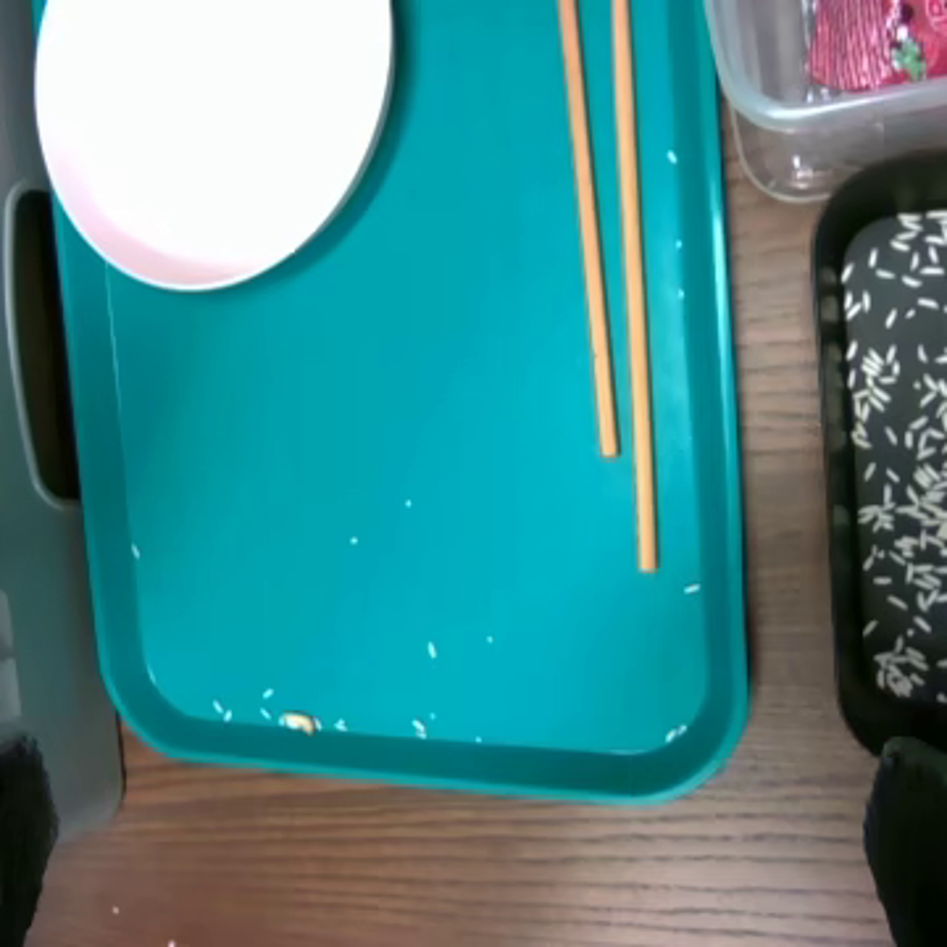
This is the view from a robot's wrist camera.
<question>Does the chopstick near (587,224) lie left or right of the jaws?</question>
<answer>right</answer>
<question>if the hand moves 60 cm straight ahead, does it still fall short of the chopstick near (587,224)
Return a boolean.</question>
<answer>False</answer>
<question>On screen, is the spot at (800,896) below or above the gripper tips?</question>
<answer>Below</answer>
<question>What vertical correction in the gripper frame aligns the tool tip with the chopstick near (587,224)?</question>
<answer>2.2 cm up</answer>
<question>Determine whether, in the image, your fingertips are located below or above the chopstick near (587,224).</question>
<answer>Below</answer>
